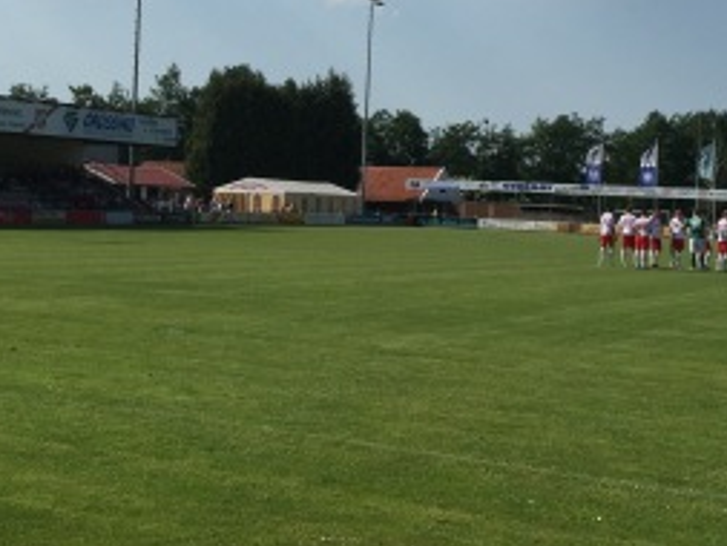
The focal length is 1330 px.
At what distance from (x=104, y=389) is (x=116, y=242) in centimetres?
3193

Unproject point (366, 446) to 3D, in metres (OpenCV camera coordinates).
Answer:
(0.01, 1.24, 9.65)

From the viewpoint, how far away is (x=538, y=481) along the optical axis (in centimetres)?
880

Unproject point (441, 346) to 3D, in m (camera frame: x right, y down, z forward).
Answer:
(0.92, 0.87, 16.18)

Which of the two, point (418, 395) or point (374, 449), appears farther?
point (418, 395)

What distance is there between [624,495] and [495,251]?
40806mm

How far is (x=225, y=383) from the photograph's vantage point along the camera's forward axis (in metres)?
12.2

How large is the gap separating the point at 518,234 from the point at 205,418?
70523 mm

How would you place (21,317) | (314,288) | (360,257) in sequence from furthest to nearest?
(360,257) → (314,288) → (21,317)

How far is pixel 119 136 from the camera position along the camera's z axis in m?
70.8

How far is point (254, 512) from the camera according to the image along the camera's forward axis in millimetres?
7520

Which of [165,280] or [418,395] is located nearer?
[418,395]

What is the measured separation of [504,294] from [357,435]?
15.5 meters

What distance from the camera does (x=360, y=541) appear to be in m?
7.09

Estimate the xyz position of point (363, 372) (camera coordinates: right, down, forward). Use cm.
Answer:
(-1, 99, 1354)

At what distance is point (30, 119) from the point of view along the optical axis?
6661 cm

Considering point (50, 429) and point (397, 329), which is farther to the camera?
point (397, 329)

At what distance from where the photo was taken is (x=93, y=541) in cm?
674

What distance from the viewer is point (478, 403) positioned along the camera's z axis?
11.8 meters

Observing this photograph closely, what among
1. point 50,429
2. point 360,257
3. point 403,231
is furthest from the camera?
point 403,231

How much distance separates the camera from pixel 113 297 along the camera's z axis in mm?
20758

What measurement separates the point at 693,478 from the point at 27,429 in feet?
15.2

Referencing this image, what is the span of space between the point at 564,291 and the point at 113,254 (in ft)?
43.6
